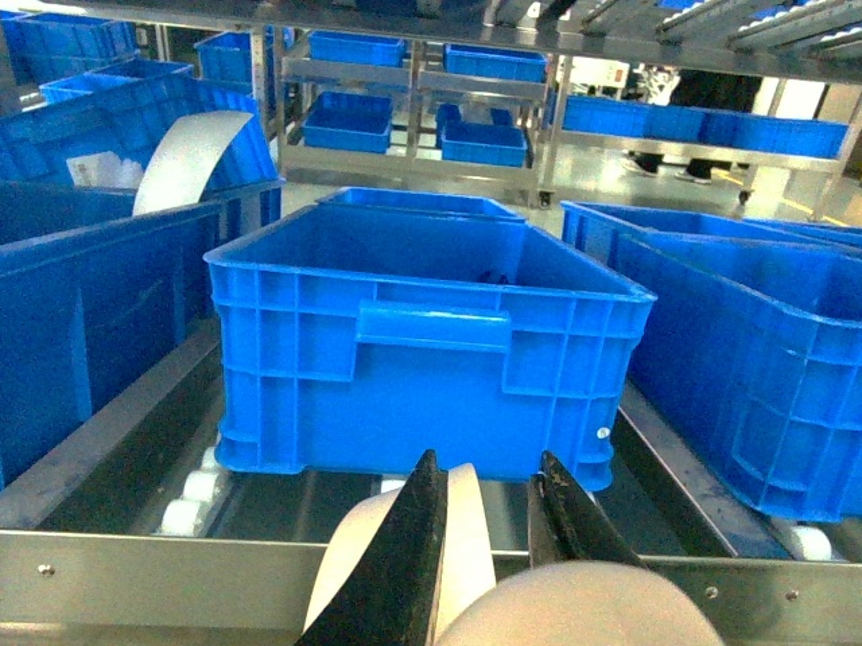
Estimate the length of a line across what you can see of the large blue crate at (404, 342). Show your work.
Actual span ≈ 28.9 cm
Endpoints: (222, 333), (629, 355)
Span in the image = √((629 - 222)² + (355 - 333)²) = 408 px
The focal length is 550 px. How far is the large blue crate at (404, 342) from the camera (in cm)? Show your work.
Depth = focal length × actual span / span in the image = 550 × 28.9 / 408 = 39.0 cm
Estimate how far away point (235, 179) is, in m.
0.85
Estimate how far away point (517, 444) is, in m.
0.41
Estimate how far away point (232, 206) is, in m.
0.83
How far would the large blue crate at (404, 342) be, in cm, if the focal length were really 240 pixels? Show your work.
Depth = focal length × actual span / span in the image = 240 × 28.9 / 408 = 17.0 cm
